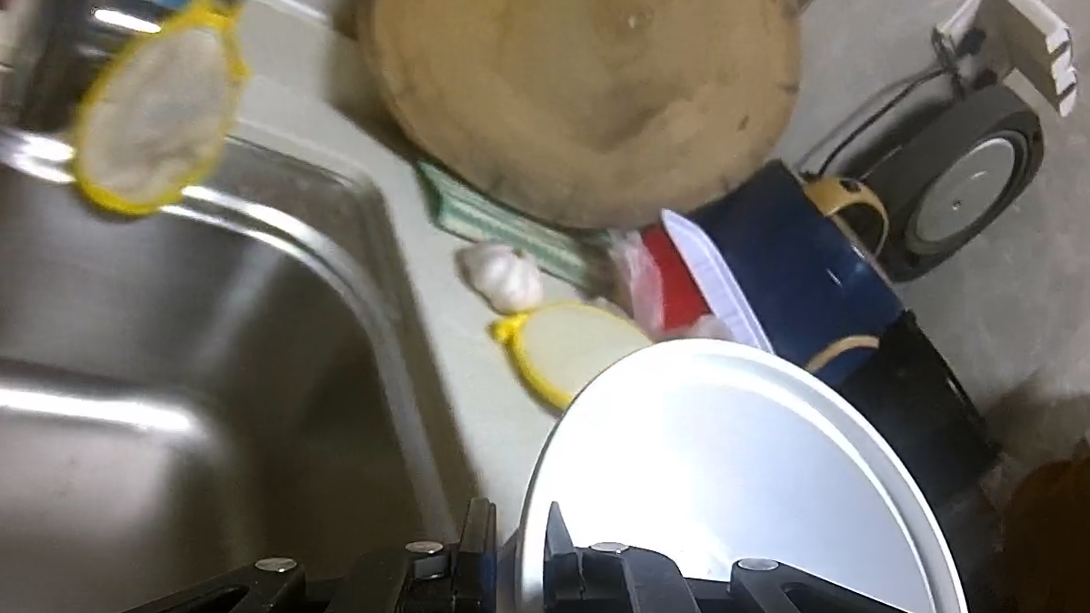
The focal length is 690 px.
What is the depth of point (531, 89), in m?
0.474
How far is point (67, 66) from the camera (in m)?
0.274
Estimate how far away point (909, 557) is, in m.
0.169
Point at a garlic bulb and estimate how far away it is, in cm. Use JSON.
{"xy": [505, 275], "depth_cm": 42.1}
